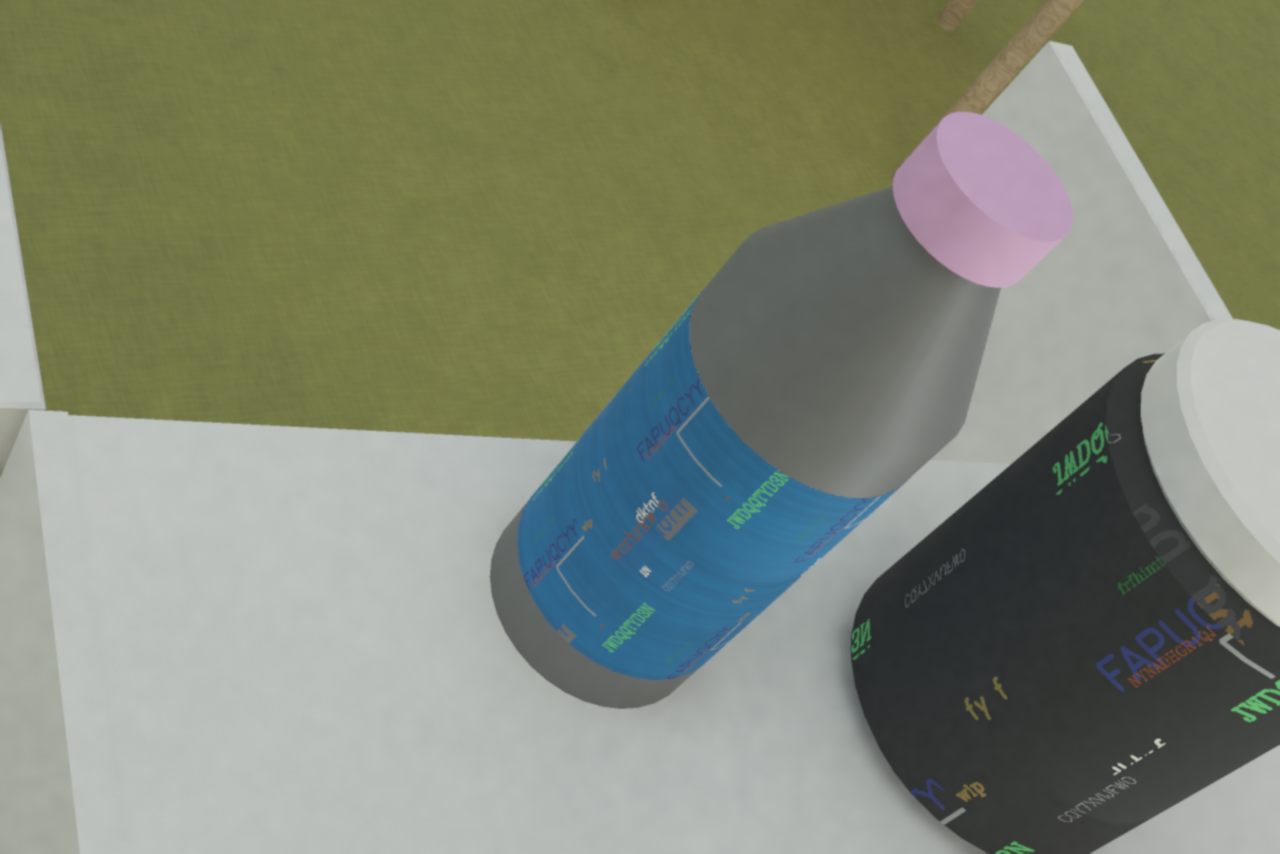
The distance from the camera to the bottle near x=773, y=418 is 30.7 cm.
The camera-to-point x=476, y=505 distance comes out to 39.5 cm.
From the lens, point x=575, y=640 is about 36.4 cm away.
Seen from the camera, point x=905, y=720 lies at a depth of 39.9 cm.
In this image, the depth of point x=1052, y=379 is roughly 69.5 cm.
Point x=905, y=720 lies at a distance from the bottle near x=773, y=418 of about 12.4 cm.
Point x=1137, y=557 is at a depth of 34.4 cm.
